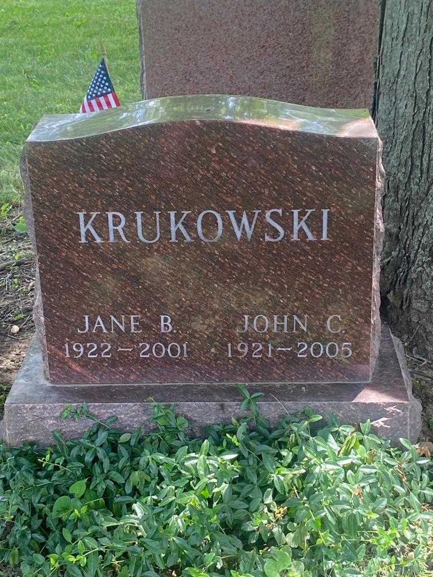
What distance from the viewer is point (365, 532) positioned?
7.99 ft

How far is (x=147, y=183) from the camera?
9.07ft

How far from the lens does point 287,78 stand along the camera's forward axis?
423 centimetres

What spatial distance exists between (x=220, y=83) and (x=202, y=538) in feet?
9.18

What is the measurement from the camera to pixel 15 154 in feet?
21.1

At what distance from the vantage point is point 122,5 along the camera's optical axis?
11.4 metres

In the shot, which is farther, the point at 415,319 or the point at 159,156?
the point at 415,319

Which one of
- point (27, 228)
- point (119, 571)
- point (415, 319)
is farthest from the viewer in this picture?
point (415, 319)

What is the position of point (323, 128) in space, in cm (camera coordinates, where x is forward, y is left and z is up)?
(272, -39, 59)

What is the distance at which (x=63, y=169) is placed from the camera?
2.77 m

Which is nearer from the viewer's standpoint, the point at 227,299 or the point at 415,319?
the point at 227,299

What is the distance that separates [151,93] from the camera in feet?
14.6

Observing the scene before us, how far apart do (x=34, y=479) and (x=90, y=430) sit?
28 centimetres

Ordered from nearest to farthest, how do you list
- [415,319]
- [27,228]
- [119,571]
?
1. [119,571]
2. [27,228]
3. [415,319]

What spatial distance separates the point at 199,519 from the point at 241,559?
18 centimetres

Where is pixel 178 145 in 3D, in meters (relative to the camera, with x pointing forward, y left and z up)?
(2.71, 0.14, 0.52)

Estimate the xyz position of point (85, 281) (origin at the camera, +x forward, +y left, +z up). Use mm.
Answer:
(2906, 513, 28)

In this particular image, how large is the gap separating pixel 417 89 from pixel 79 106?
4.63 meters

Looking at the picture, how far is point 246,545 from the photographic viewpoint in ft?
8.17

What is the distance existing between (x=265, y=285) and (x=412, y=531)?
1.03m

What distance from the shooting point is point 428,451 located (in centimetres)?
305

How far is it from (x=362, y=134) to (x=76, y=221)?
3.64ft
